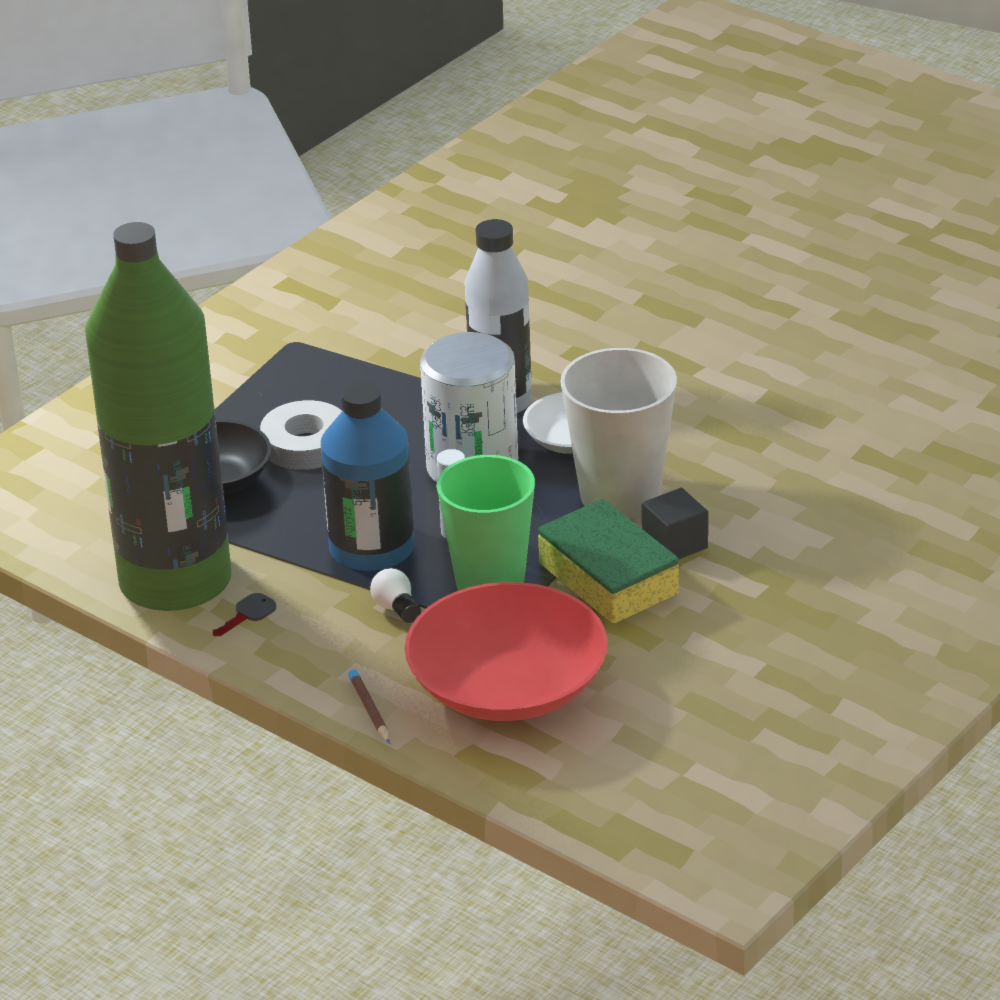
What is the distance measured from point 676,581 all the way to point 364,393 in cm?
27.6

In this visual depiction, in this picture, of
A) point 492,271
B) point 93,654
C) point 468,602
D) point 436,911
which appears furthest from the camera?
point 93,654

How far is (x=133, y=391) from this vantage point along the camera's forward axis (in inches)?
91.48

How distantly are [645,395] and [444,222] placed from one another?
440mm

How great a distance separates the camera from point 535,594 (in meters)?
2.39

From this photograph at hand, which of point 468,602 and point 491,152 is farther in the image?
point 491,152

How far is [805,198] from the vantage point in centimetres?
290.2

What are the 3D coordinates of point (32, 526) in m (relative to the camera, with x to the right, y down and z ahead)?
(-0.371, 0.021, 2.537)

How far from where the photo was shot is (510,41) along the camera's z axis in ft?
16.64

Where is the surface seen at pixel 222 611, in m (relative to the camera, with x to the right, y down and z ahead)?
(-0.212, 0.085, 2.440)

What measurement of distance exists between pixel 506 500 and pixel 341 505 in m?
0.13

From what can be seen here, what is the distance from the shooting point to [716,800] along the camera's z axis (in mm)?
2246

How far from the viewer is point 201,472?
2385mm

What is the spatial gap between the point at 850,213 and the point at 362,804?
1.06 metres

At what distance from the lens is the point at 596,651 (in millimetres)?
2340

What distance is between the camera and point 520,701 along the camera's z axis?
2.33 meters

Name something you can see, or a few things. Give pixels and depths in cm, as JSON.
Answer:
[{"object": "bulb", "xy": [395, 594], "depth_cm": 240.7}, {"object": "can", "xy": [468, 397], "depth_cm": 248.9}]

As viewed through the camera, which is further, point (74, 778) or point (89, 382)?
point (74, 778)
